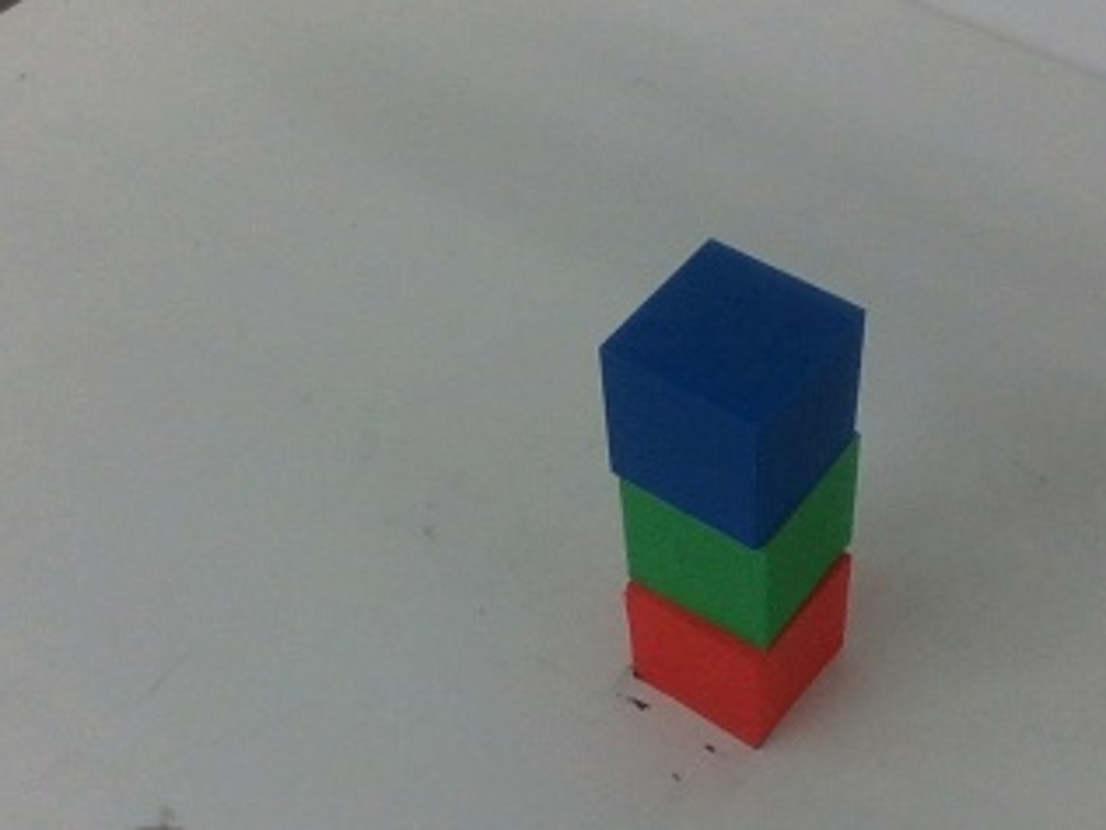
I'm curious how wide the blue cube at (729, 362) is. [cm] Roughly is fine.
7 centimeters or so.
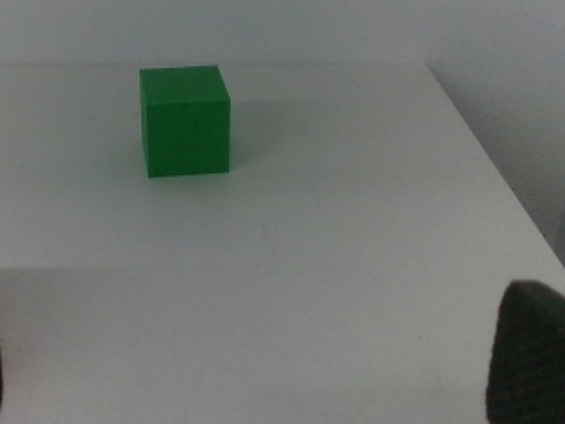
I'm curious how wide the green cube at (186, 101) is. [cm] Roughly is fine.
5 centimeters or so.
